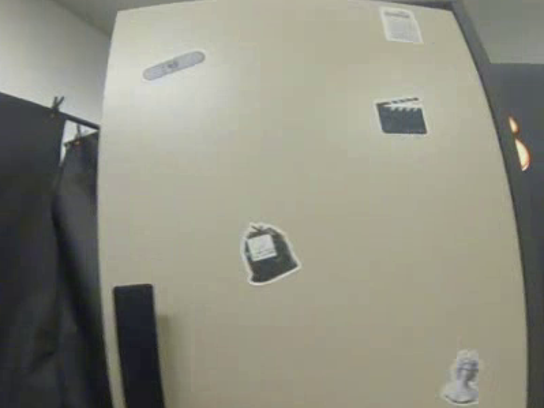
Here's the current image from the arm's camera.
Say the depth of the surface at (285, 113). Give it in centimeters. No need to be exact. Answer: 39 centimeters
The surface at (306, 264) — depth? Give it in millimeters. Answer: 348 millimeters
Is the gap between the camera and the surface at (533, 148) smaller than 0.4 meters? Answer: no
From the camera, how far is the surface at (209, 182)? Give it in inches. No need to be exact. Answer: 14 inches
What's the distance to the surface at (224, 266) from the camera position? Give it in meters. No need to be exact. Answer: 0.35 meters
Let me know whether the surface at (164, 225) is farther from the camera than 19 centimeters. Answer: yes
